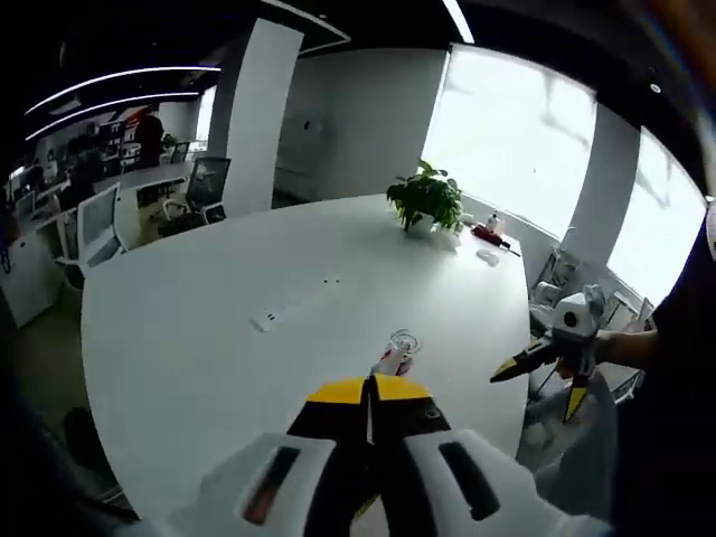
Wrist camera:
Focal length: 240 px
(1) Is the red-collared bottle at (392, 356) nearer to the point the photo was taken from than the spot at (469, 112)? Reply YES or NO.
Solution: YES
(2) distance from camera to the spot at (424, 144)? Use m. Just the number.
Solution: 2.25
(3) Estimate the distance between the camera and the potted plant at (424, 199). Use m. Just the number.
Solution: 1.01
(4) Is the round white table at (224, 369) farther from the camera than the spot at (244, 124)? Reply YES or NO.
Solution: NO
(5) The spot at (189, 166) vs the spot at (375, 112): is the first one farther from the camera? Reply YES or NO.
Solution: NO
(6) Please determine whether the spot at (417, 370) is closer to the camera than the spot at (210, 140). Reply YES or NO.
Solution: YES
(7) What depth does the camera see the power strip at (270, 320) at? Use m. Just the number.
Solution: 0.48
